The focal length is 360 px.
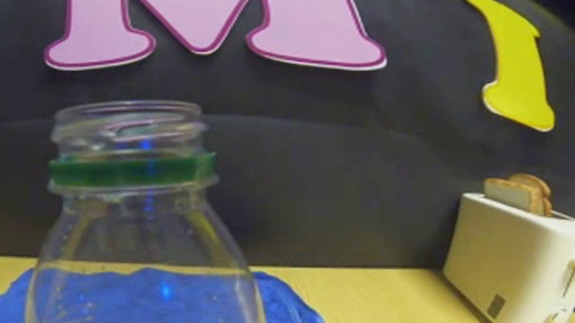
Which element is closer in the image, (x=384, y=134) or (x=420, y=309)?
(x=420, y=309)

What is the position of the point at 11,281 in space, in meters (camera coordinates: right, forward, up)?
(-0.359, 0.353, -0.164)

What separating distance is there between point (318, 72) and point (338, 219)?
0.23 metres

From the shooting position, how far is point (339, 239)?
534 millimetres

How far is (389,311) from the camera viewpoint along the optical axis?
0.39 m

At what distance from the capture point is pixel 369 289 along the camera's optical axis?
1.474 feet

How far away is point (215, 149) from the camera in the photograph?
474 millimetres

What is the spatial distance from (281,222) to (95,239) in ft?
1.48

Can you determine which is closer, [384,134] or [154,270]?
[154,270]

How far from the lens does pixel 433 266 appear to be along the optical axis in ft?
1.87

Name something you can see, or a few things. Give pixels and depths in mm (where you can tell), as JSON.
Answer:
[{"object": "white toaster", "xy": [522, 266]}, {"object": "blue cloth", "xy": [294, 320], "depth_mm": 323}]

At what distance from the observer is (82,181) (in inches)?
2.86

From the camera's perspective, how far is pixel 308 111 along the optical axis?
1.586 ft

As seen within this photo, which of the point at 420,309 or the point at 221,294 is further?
the point at 420,309

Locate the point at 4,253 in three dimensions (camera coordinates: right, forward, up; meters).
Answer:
(-0.455, 0.446, -0.148)

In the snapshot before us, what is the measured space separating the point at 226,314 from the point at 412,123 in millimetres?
486

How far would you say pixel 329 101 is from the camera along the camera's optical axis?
0.48 meters

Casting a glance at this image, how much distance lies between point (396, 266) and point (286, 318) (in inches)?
11.72
